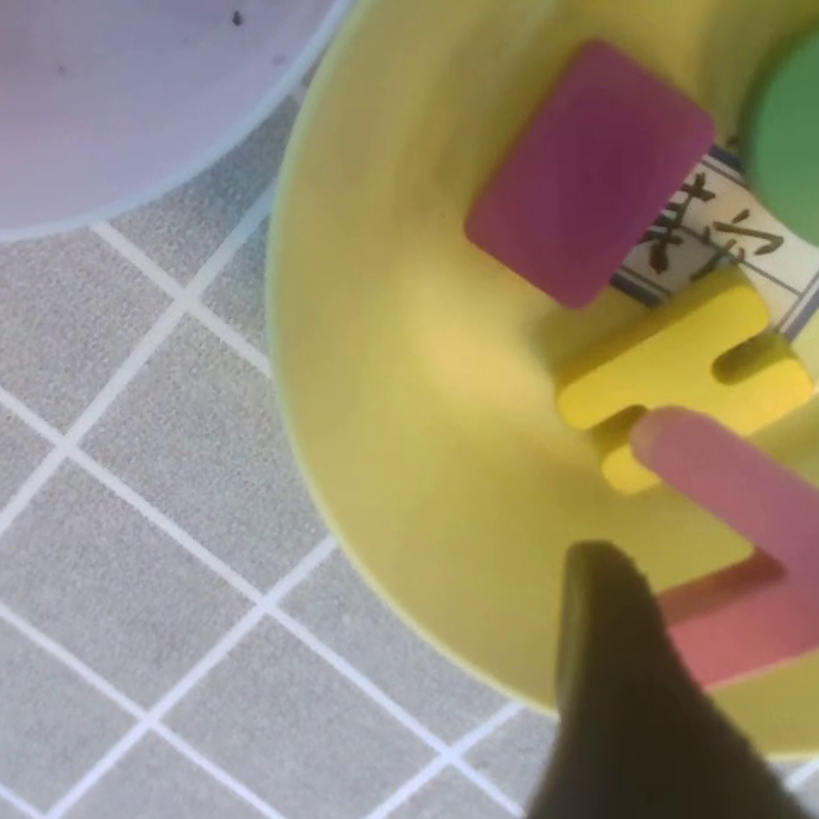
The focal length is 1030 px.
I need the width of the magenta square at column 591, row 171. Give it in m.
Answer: I'd put it at 0.023 meters.
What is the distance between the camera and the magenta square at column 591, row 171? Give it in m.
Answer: Looks like 0.149 meters.
